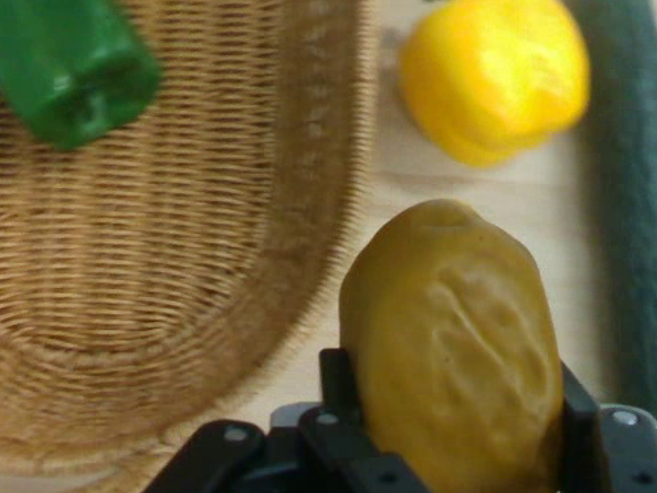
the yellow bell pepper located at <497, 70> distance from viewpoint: 345 mm
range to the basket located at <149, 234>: 398 mm
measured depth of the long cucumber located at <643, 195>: 365 mm
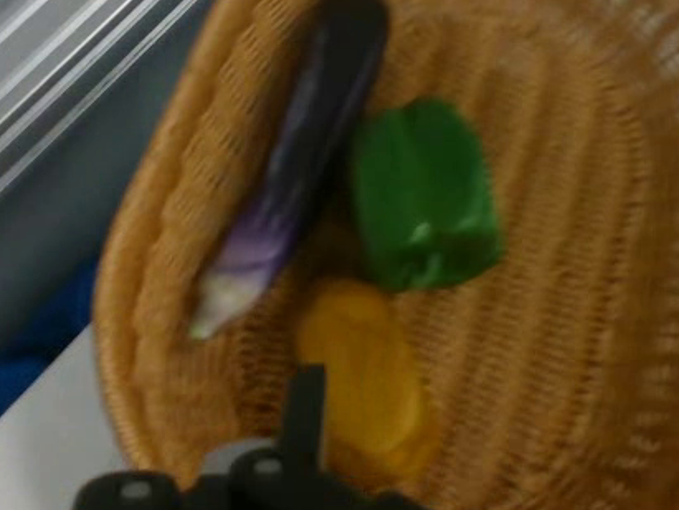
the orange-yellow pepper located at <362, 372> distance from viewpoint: 411 mm
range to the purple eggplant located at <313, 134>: 469 mm
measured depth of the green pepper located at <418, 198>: 424 mm
